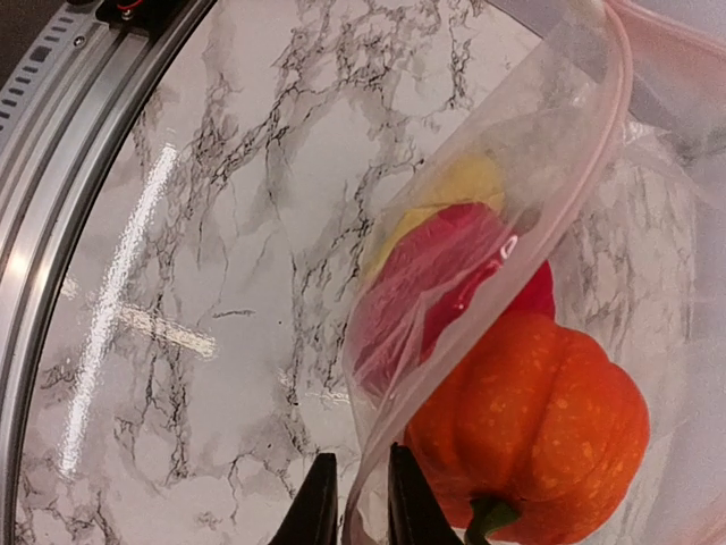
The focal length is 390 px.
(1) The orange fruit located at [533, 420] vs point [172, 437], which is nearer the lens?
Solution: Should be the orange fruit located at [533, 420].
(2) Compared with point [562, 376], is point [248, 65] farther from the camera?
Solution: Yes.
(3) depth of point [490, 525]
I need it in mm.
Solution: 88 millimetres from the camera.
